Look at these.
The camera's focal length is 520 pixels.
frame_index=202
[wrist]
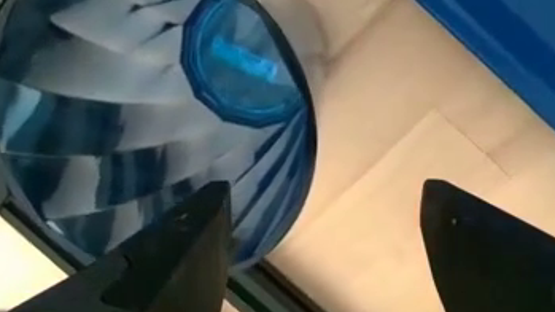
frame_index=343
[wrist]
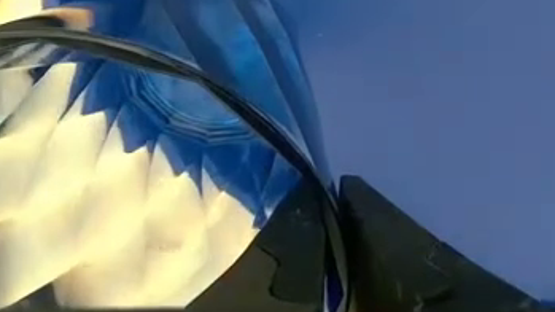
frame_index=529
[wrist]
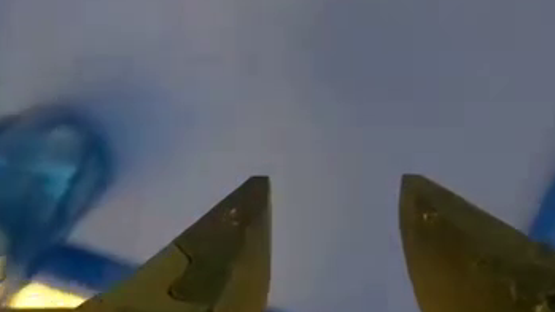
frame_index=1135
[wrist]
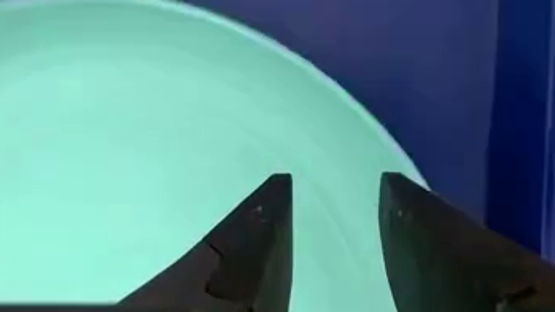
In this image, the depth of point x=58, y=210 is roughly 19.4 centimetres.
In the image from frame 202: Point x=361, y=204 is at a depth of 24.3 centimetres.
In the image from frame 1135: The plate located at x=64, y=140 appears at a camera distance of 18.9 centimetres.
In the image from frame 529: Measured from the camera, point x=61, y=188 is 25.6 centimetres away.
